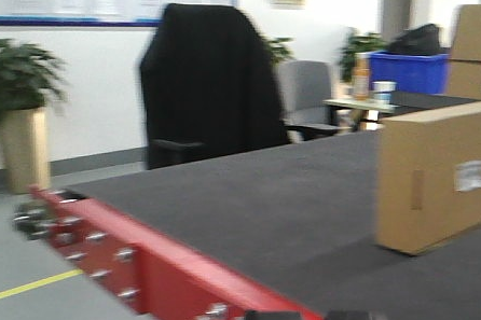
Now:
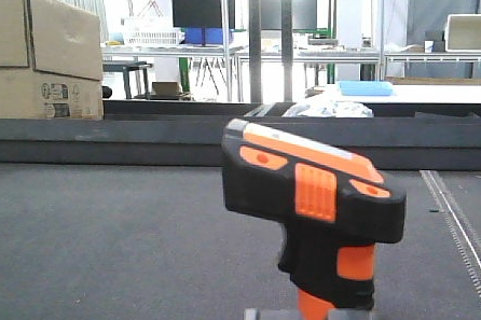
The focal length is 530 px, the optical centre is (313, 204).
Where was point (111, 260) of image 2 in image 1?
[312, 207]
